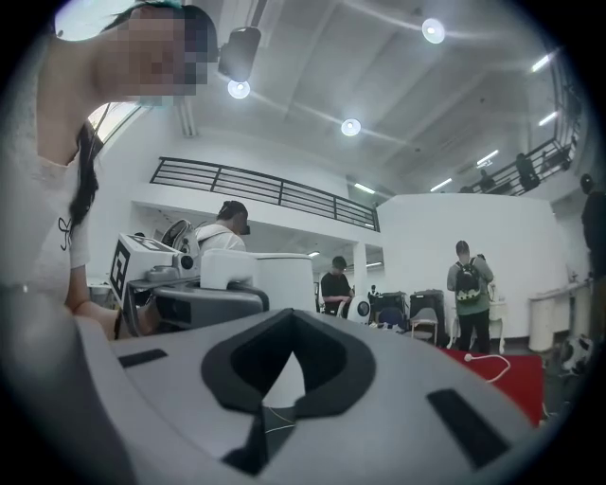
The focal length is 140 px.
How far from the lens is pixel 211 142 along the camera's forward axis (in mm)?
2953

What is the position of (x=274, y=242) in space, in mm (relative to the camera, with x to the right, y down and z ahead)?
(-724, 2, 4355)

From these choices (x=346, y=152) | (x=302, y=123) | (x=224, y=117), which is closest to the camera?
(x=224, y=117)

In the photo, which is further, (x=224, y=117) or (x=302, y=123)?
(x=302, y=123)

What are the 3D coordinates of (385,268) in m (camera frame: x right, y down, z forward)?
(2.368, 0.715, 3.466)

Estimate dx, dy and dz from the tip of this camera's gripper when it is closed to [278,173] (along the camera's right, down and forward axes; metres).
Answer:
(-0.466, -1.765, 3.277)

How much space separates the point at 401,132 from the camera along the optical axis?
3.510 meters

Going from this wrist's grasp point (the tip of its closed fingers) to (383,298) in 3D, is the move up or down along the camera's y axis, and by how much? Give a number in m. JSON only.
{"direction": "down", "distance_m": 1.114}

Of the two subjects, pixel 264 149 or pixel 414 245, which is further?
pixel 264 149

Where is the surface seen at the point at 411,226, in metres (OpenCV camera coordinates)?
(2.726, -0.362, 2.903)

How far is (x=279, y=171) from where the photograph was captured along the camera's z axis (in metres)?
3.411

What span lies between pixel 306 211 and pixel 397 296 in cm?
265.2

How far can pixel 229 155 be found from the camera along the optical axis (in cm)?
303.9

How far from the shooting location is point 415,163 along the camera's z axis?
14.585 ft

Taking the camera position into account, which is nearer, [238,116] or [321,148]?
[238,116]

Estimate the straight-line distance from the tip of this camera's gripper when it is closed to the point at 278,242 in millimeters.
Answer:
4279

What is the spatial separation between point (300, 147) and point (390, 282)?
465.2cm

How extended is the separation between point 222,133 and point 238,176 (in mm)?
1734

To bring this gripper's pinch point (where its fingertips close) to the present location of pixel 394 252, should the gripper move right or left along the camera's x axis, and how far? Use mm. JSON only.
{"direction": "right", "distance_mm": 2501}

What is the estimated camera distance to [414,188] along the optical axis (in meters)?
5.690

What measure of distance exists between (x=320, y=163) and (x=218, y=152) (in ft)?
9.562

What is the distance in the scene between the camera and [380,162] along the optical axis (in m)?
4.817

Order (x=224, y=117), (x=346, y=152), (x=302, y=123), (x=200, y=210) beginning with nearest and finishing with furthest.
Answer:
(x=200, y=210) < (x=224, y=117) < (x=302, y=123) < (x=346, y=152)

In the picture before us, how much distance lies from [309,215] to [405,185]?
584.8 centimetres

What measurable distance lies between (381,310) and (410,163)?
5.781m

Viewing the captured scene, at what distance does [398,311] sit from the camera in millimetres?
2000

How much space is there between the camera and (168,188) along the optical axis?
2236 millimetres
